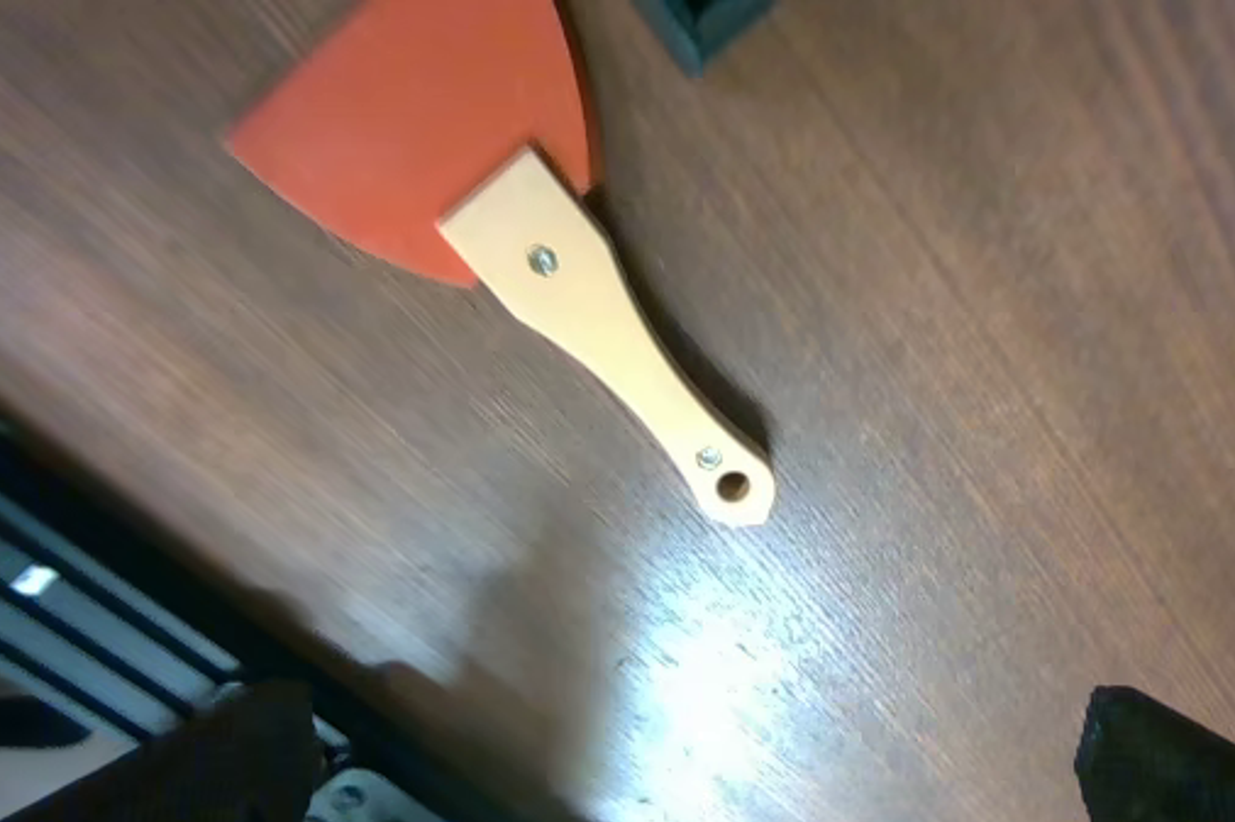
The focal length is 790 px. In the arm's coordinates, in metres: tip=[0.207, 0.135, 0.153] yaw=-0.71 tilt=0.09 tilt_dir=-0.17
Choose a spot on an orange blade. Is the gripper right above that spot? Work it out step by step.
Orange blade: at (435, 86)
Where the gripper would land: (661, 369)
Error right in the image ≈ -0.057 m
Error up in the image ≈ 0.075 m
Image right, in the arm's axes = (cos(yaw), sin(yaw)) = (cos(-0.71), sin(-0.71)) = (0.758, -0.652)
Image up, in the arm's axes = (-sin(yaw), cos(yaw)) = (0.652, 0.758)
Move = error right × image right + error up × image up = -0.057 × (0.758, -0.652) + 0.075 × (0.652, 0.758) = (0.006, 0.094) m
Target = tip + move = (0.207, 0.135) + (0.006, 0.094) = (0.213, 0.229) m
Length of the move = √(0.006² + 0.094²) = 0.094 m
Lined up (within 0.02 m)? 0.094 ≥ 0.02, so no
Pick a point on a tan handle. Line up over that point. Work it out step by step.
Tan handle: at (525, 235)
Where the gripper would land: (661, 369)
Error right in the image ≈ -0.035 m
Error up in the image ≈ 0.038 m
Image right, in the arm's axes = (cos(yaw), sin(yaw)) = (cos(-0.71), sin(-0.71)) = (0.758, -0.652)
Image up, in the arm's axes = (-sin(yaw), cos(yaw)) = (0.652, 0.758)
Move = error right × image right + error up × image up = -0.035 × (0.758, -0.652) + 0.038 × (0.652, 0.758) = (-0.002, 0.052) m
Target = tip + move = (0.207, 0.135) + (-0.002, 0.052) = (0.205, 0.187) m
Length of the move = √((-0.002)² + 0.052²) = 0.052 m
Lined up before the move (within 0.02 m)? 0.052 ≥ 0.02, so no
